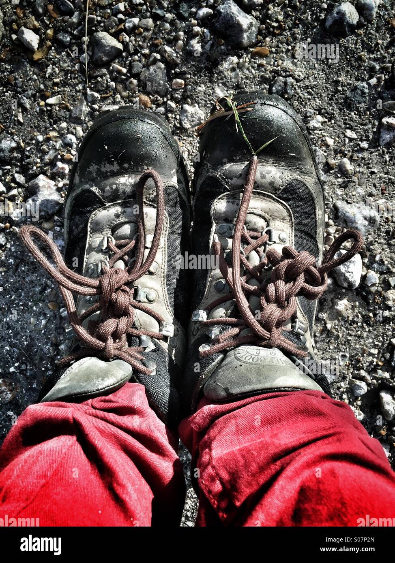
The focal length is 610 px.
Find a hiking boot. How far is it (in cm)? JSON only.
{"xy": [257, 254], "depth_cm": 50.5}
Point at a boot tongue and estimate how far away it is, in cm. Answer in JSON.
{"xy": [254, 374], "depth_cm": 40.2}
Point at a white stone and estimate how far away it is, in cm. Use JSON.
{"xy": [348, 271], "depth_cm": 55.9}
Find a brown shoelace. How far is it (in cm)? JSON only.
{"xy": [107, 287], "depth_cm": 45.2}
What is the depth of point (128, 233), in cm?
53.1
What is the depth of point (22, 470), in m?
0.361
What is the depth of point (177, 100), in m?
0.593
